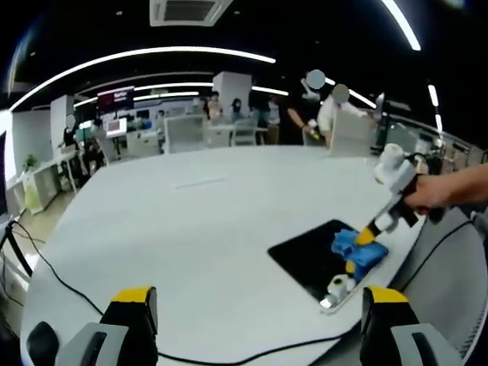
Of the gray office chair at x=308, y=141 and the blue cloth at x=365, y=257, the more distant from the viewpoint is the gray office chair.
